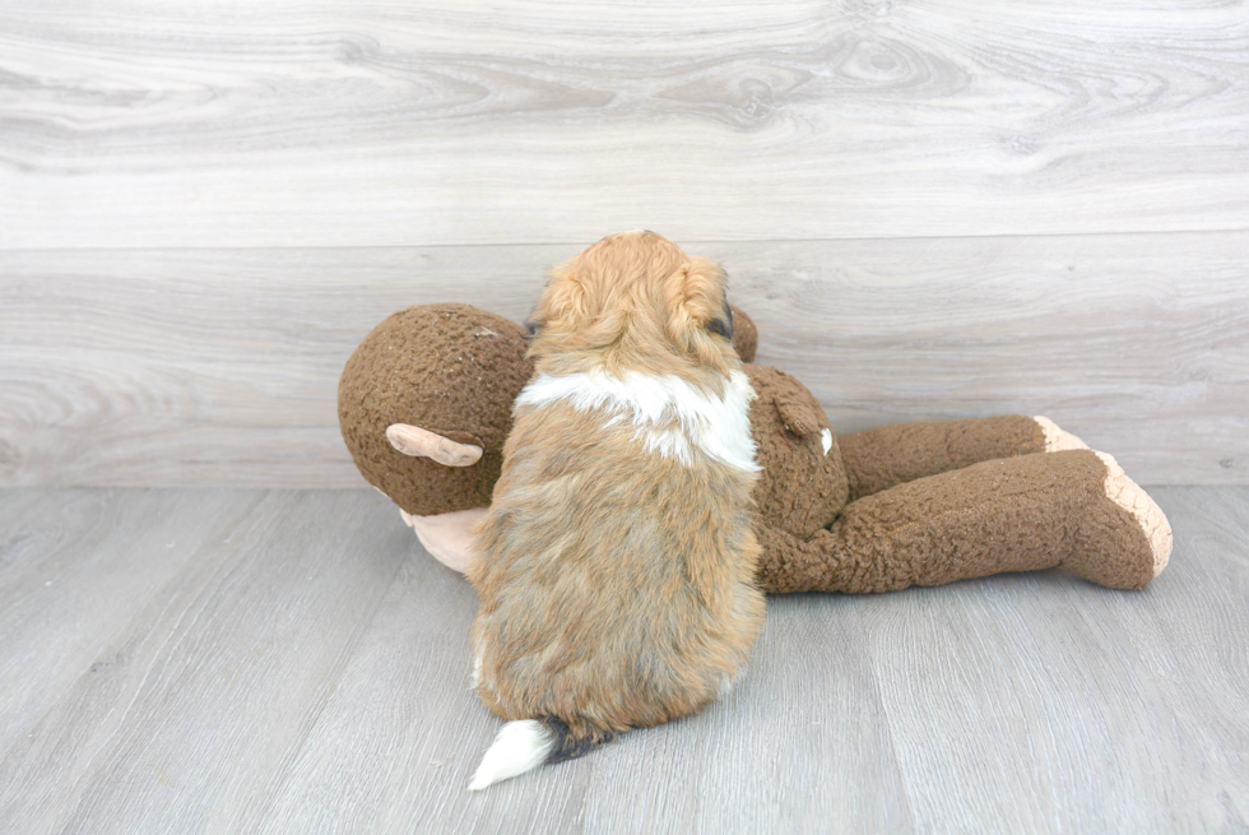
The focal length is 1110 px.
Input: please estimate depth for the puppy at <618, 511>
Output: 0.576 m
Input: Please work out how wide the puppy at <618, 511> is.
Output: 0.137 m
Input: The stuffed monkey toy at <803, 477> to the puppy at <618, 511>, how far?
Output: 0.164 m
Input: Quick check: width of the stuffed monkey toy at <803, 477>?
Output: 0.159 m
Input: Can u tell how long the stuffed monkey toy at <803, 477> is
Output: 0.522 m
Input: What's the distance from my viewpoint to the stuffed monkey toy at <803, 477>?
Output: 0.693 m
